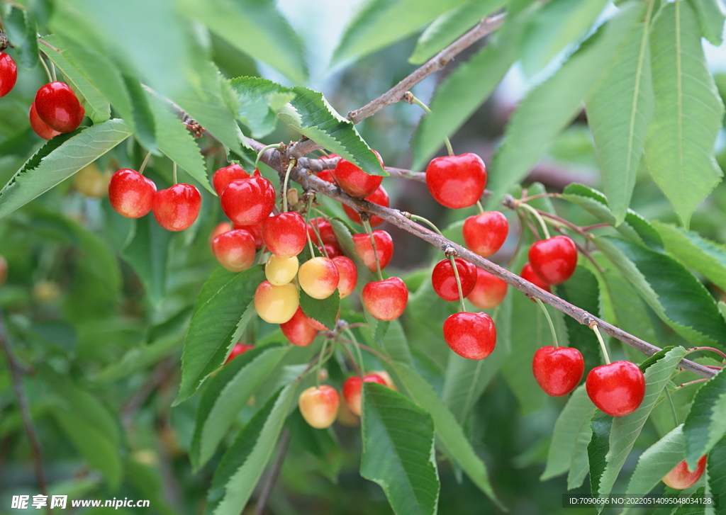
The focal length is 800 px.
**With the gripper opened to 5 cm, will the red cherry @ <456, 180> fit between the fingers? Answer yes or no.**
yes

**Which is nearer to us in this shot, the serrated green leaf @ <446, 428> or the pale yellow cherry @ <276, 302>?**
the pale yellow cherry

